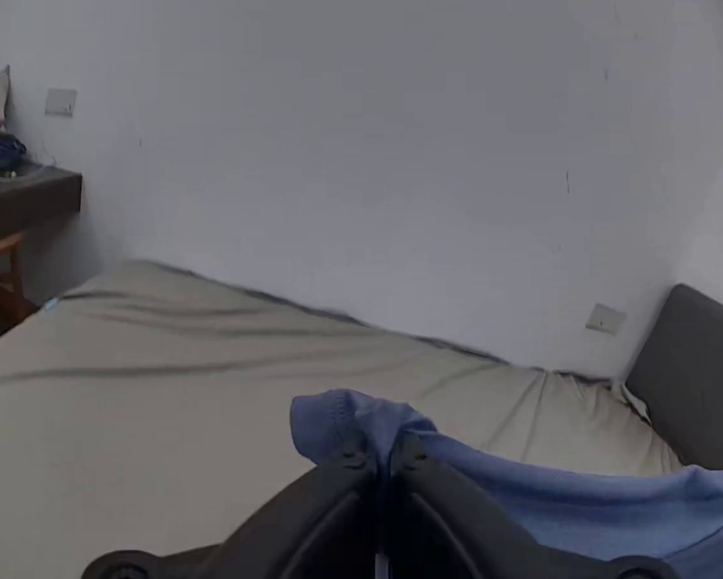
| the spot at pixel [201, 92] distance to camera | 93 cm |
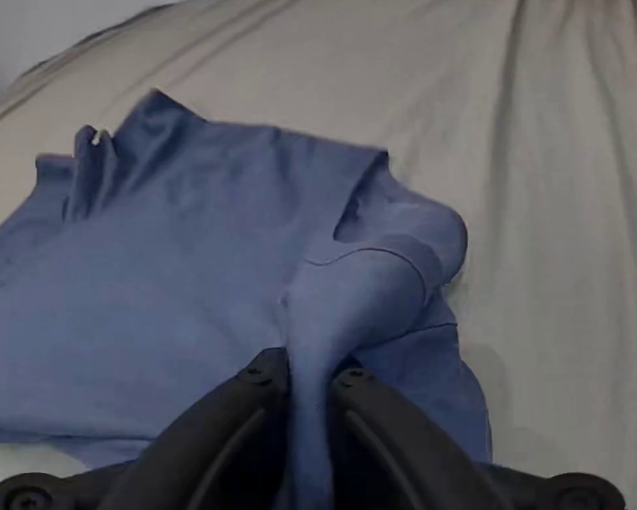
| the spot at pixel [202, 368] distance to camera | 20 cm |
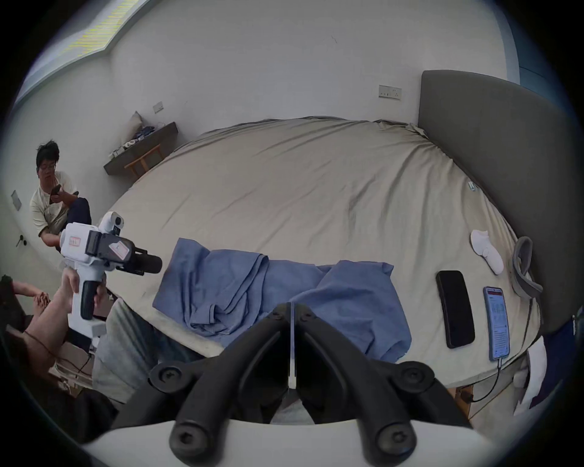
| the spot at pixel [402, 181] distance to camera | 46 cm |
